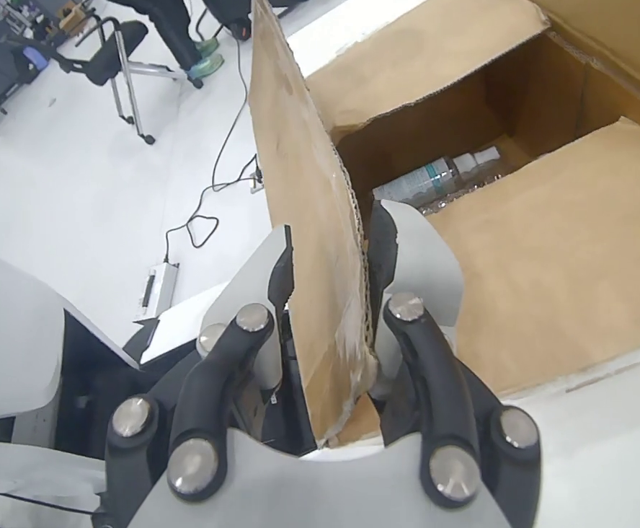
Q: Please report the distance between the lens and the spot at column 212, row 81. I need it in millimeters. A rough figure will do. Don't use digits.
A: two thousand twenty-eight millimetres
Q: What's the depth to the spot at column 489, row 59 in millimeters? A rough figure will do. Don't use digits.
A: two hundred twenty-one millimetres
Q: Check: the spot at column 193, row 86 nearer than 5000 millimetres to camera?
A: yes
Q: Tell me the distance from the camera to the spot at column 624, row 270. I need it in millimeters. A rough figure will do. Don't use digits.
A: one hundred forty-six millimetres
Q: How far does the spot at column 427, row 392 lie from the point of view of this shot in millimeters? A rough figure will do. Don't use digits.
A: seventy millimetres
Q: Distance from camera: which is greater, the spot at column 515, row 439 or the spot at column 535, row 128?
A: the spot at column 535, row 128
